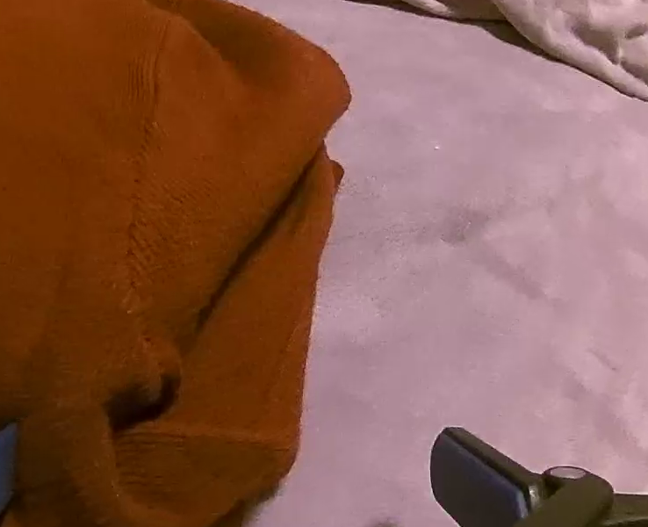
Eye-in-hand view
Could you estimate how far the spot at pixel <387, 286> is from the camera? 24.7 cm
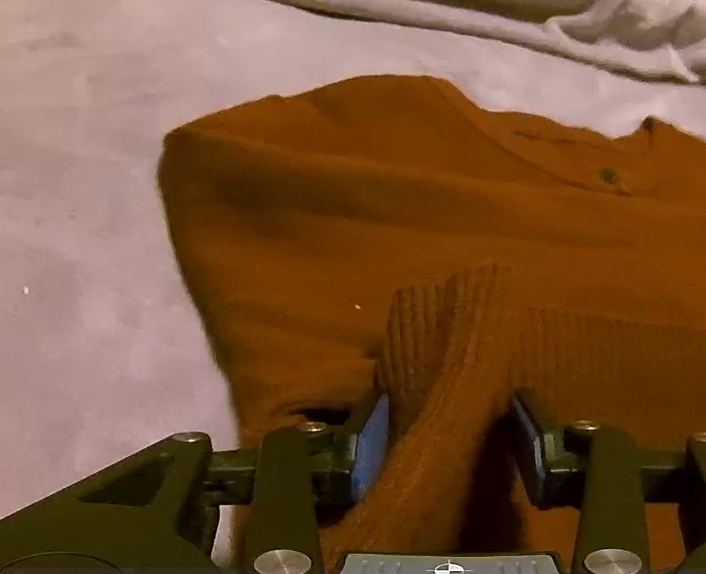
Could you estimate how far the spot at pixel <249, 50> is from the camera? 34.2 cm
